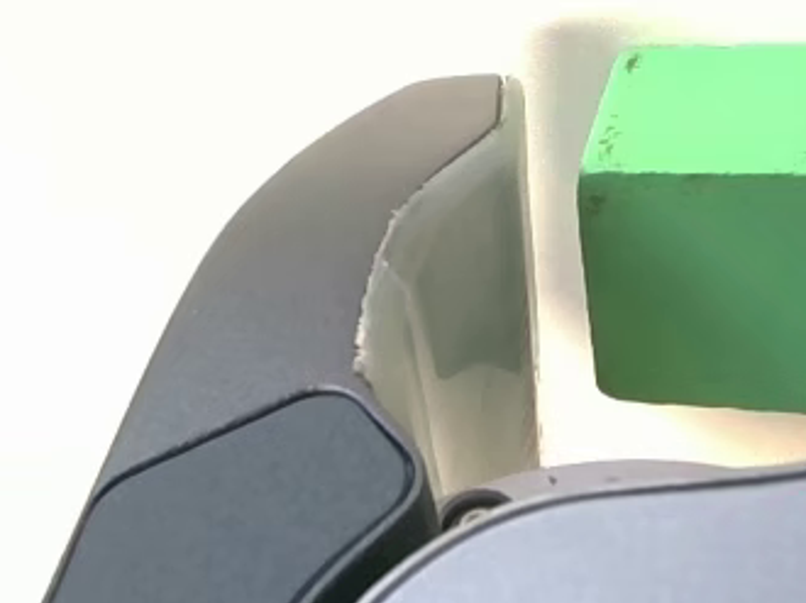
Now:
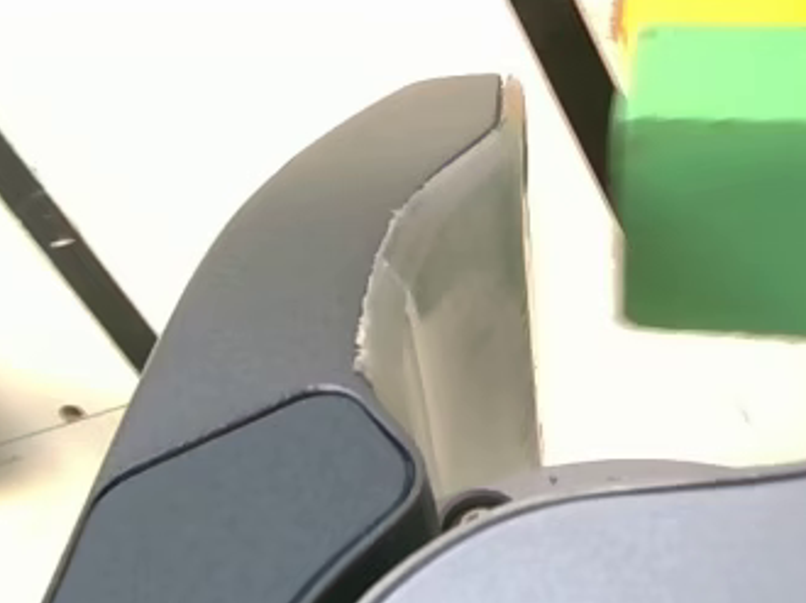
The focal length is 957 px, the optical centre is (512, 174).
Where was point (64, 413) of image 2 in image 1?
out of view
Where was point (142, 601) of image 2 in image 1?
on the gripper
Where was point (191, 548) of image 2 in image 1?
on the gripper
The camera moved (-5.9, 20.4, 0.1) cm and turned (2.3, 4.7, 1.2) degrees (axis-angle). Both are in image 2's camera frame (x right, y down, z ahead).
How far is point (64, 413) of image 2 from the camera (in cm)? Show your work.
Same point in image 1: out of view, so can't triangulate
Depth by eye ≈ 36.5 cm
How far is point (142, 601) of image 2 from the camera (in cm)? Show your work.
Same point in image 1: it moves with the camera, so can't triangulate
Depth by eye ≈ 6.1 cm
